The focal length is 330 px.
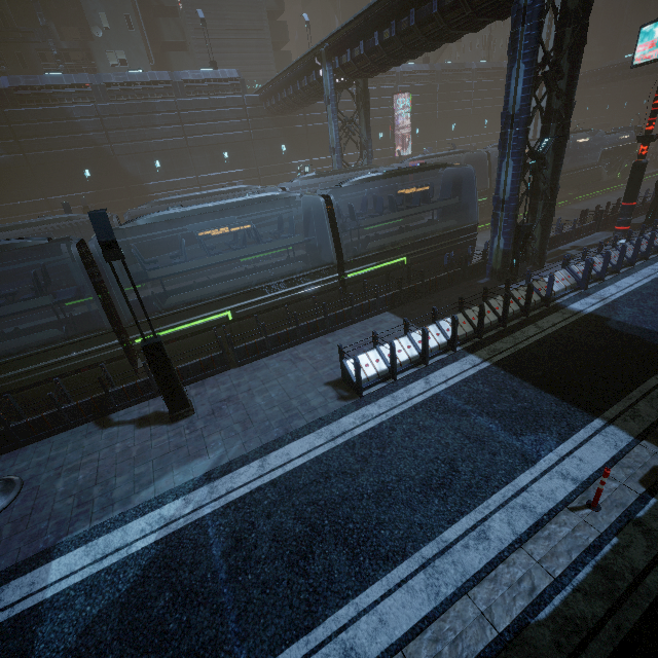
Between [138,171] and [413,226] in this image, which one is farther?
[138,171]

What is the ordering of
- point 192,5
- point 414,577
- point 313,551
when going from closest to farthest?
point 414,577, point 313,551, point 192,5

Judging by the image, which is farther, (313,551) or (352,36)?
(352,36)

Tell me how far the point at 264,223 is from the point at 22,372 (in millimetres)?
28963

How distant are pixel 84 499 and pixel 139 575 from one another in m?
2.71

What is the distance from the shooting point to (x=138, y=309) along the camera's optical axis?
13.0 metres

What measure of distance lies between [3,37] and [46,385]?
39338mm

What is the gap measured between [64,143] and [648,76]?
270 feet

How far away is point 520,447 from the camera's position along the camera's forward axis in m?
7.13

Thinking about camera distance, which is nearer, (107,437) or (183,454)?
(183,454)

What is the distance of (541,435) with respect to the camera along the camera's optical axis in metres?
7.35

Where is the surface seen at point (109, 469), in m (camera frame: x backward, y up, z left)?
(-8.09, -3.45, 5.39)

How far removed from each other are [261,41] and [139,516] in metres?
49.6

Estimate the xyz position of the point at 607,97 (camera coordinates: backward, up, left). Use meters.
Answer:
(-54.91, 38.69, -46.41)

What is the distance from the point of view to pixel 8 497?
7.62 metres

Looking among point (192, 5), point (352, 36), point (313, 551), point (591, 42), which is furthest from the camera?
point (591, 42)

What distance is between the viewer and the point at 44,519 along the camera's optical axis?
7062 millimetres

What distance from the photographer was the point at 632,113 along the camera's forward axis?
197 ft

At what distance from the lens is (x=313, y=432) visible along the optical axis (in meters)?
8.30

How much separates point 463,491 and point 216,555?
4.76m

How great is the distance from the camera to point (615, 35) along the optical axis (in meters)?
67.8

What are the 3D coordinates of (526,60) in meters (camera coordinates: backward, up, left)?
(-11.27, 9.21, -6.78)

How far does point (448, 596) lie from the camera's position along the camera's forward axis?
5004mm
